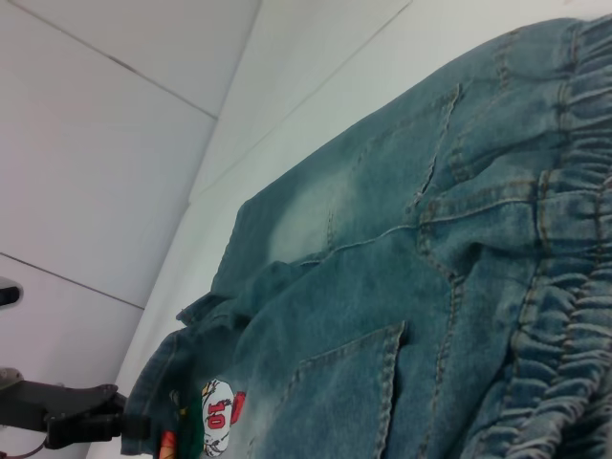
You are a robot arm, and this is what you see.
### Of the white wall at (96, 143) and the spot at pixel (443, 246), which one is farther from the camera?
(a) the spot at pixel (443, 246)
(b) the white wall at (96, 143)
b

### i need the depth for the spot at pixel (491, 397)
(a) 6.2 cm
(b) 12.6 cm
(c) 25.2 cm
(d) 3.1 cm
c

### Given 90 cm, is the spot at pixel (329, 278) nearer the camera than that?
(a) Yes
(b) No
a

